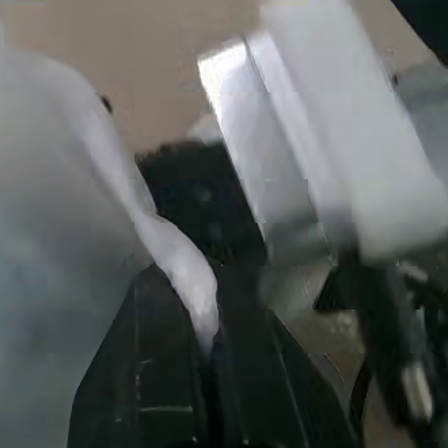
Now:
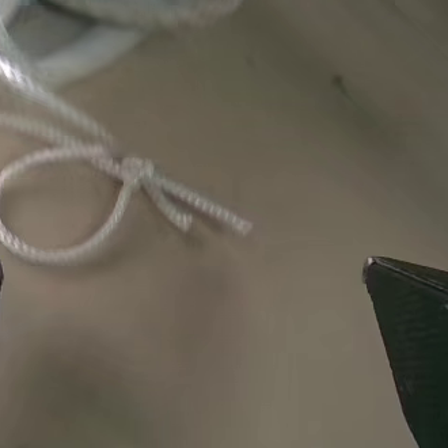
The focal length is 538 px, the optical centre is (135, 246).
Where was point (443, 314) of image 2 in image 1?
on the gripper
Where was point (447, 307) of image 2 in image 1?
on the gripper
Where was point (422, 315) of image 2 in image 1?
on the gripper
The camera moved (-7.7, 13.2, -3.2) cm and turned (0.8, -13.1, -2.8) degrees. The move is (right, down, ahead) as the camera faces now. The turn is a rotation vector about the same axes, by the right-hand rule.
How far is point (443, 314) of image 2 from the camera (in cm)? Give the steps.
Match in image 1: it moves with the camera, so can't triangulate
Depth ≈ 7.7 cm
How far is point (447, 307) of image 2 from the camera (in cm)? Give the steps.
Match in image 1: it moves with the camera, so can't triangulate
Depth ≈ 7.6 cm
